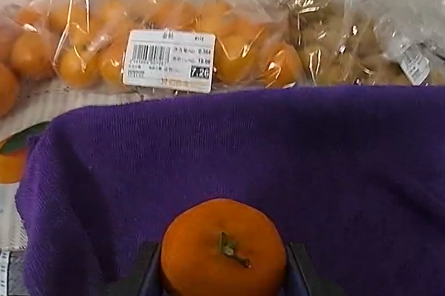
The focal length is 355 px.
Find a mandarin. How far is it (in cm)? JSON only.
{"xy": [224, 261], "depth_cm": 10.1}
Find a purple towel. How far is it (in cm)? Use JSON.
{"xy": [373, 178], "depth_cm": 19.2}
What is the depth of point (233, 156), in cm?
18.5
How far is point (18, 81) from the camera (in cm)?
21.8
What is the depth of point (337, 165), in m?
0.194
